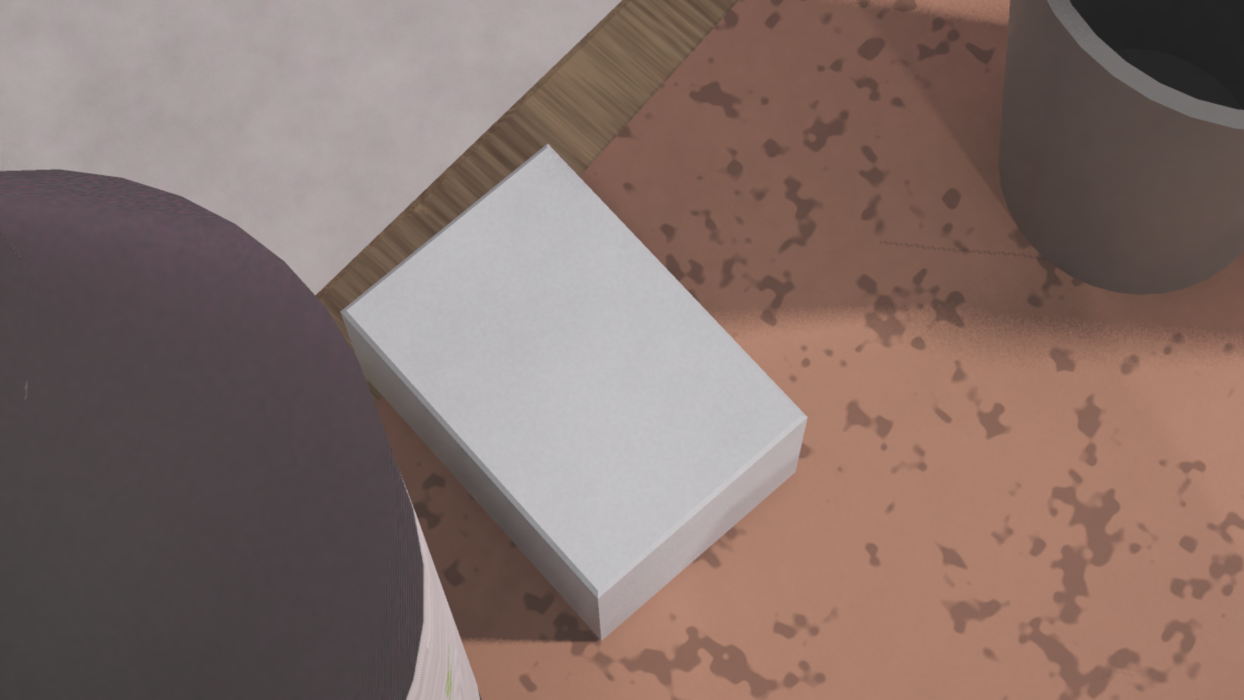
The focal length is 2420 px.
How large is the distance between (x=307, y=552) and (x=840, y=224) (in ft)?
0.779

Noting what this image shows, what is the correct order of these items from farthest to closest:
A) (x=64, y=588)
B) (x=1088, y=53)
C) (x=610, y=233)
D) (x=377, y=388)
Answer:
(x=377, y=388) → (x=610, y=233) → (x=1088, y=53) → (x=64, y=588)

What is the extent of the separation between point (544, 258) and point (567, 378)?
0.022m

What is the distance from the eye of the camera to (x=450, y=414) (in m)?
0.400

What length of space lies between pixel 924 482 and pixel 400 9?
3.476 feet

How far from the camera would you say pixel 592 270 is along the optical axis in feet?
1.338

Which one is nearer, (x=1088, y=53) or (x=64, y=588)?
(x=64, y=588)

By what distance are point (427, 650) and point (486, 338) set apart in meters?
0.130

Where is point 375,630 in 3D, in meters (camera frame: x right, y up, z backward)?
(-0.024, -0.027, -0.237)

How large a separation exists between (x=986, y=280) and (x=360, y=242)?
985 mm

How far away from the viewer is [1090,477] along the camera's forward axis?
43.2 cm

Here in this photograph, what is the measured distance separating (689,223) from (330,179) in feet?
3.241

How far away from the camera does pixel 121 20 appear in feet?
4.756

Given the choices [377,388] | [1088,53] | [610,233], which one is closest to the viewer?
[1088,53]

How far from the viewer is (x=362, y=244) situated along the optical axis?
1403mm

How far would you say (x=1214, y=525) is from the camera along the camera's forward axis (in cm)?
42.9

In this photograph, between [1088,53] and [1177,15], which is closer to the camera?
[1088,53]

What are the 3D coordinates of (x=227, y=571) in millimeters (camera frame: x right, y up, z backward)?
(-35, -20, -214)

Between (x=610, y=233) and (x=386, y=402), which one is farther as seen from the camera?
(x=386, y=402)

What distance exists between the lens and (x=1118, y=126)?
0.365 meters

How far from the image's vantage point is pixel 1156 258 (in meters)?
0.418

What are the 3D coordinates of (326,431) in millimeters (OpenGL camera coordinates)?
(-28, -8, -231)

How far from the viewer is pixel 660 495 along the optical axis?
0.395m
